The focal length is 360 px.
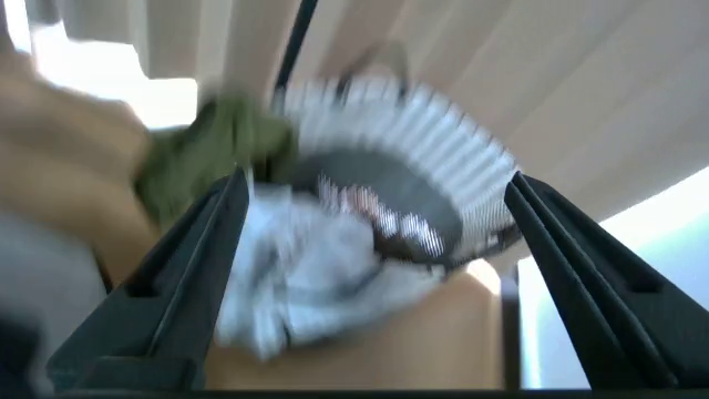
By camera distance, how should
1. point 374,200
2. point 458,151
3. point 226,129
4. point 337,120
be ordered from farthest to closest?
point 374,200, point 458,151, point 337,120, point 226,129

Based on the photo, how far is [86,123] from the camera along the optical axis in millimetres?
849

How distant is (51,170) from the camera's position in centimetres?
76.1

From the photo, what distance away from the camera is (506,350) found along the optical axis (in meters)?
1.01

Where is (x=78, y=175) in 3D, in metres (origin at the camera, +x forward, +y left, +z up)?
(0.776, 0.607, 0.055)

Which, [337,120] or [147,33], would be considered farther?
[147,33]

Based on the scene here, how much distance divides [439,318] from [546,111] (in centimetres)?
59.6

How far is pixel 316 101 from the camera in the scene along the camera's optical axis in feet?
1.71

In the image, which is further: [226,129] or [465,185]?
[465,185]

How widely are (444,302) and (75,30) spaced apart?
117.3cm

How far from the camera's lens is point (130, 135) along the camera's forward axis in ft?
2.88

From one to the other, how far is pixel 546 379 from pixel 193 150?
3.082 feet

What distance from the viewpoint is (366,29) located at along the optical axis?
700 mm

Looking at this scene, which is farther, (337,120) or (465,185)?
(465,185)

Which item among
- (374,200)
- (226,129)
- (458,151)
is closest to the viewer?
(226,129)

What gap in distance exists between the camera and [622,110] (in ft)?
2.27

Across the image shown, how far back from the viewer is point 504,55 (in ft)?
2.20

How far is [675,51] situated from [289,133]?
661 millimetres

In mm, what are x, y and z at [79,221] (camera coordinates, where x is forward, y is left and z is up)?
(730, 569, -42)

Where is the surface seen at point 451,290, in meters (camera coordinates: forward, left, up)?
(1.063, -0.287, -0.268)

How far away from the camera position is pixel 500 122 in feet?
2.54

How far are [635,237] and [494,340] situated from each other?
453 millimetres

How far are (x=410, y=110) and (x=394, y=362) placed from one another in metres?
0.60
